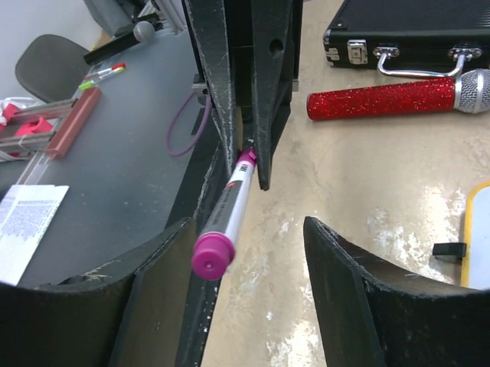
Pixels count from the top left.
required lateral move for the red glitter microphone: right
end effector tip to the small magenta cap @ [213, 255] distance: 7.8 centimeters
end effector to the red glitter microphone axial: 22.4 centimeters
